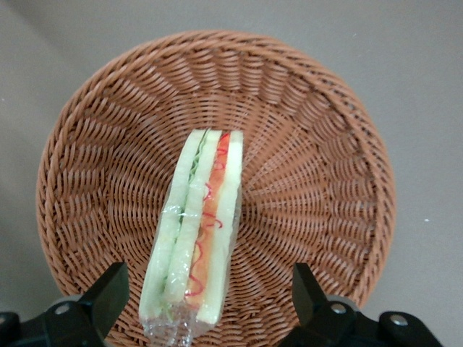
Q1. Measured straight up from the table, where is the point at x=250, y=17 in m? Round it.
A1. 0.00 metres

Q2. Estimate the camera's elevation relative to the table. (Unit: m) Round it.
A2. 0.28 metres

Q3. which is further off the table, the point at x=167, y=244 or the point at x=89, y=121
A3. The point at x=167, y=244

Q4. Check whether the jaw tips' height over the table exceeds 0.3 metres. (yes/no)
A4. No

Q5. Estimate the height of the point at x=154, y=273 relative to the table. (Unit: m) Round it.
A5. 0.12 metres

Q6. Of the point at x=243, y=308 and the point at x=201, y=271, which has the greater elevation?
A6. The point at x=201, y=271

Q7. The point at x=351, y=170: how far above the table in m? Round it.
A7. 0.04 metres

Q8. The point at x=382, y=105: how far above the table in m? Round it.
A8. 0.00 metres

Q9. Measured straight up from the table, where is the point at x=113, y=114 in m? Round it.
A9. 0.03 metres

